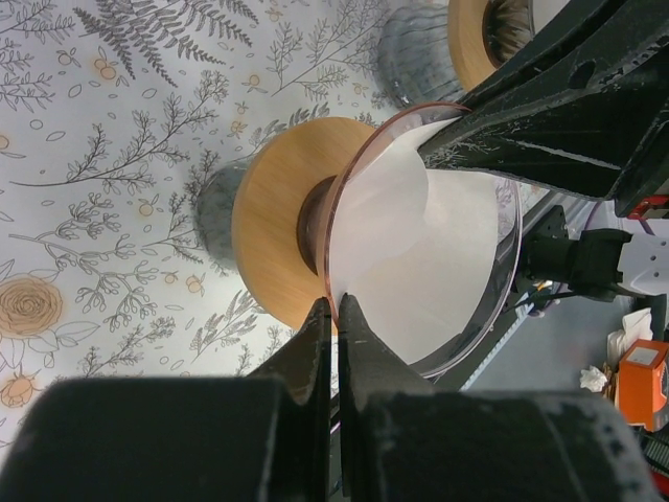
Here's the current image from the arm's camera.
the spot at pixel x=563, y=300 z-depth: 69 centimetres.
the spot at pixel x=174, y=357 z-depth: 32 centimetres.
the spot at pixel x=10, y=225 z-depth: 25 centimetres.
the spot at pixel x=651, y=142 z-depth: 14 centimetres.
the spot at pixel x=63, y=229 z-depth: 27 centimetres.
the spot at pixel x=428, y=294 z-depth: 19 centimetres.
